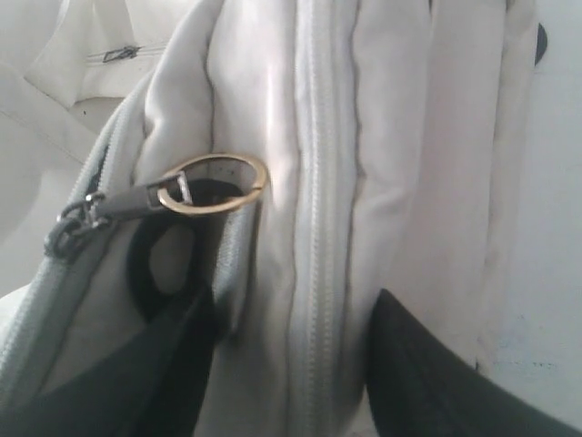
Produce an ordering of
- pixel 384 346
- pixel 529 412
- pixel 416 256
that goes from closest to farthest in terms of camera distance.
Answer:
pixel 529 412
pixel 384 346
pixel 416 256

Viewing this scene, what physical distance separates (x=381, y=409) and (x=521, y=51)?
0.194 m

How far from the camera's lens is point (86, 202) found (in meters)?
0.115

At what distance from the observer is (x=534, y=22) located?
0.733 ft

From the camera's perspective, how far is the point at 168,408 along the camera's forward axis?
80 millimetres

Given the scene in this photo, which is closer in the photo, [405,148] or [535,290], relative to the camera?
[405,148]

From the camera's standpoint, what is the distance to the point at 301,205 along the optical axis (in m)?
0.101

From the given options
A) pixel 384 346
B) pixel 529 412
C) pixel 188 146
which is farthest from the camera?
pixel 188 146

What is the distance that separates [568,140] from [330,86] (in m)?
0.164

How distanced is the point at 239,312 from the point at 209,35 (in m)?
0.083

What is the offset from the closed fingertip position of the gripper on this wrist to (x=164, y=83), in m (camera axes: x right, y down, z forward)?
(-0.036, -0.066, 0.012)

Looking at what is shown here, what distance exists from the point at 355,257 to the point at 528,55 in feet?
0.590

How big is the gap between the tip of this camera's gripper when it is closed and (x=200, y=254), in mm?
30

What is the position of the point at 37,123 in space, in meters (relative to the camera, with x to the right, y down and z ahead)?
(-0.226, -0.069, 0.407)

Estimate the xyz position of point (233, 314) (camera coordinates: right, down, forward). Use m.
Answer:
(-0.014, 0.028, 0.109)

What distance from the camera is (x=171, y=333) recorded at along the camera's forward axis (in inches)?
3.47

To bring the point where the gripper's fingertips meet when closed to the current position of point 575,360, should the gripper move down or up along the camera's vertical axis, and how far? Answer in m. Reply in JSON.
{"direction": "down", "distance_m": 0.036}

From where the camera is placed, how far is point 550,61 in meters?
0.222

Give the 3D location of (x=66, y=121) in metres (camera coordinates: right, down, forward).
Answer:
(-0.206, -0.073, 0.419)

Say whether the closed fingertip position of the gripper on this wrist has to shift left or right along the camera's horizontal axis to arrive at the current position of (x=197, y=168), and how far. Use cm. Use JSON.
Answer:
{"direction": "left", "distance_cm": 2.5}

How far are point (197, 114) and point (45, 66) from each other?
1.080 feet

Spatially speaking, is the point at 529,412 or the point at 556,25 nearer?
the point at 529,412

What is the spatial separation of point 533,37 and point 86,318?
0.231m

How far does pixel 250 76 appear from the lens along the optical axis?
120 millimetres

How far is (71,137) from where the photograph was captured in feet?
1.385

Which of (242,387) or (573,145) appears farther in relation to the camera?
(573,145)

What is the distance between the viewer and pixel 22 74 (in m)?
0.394
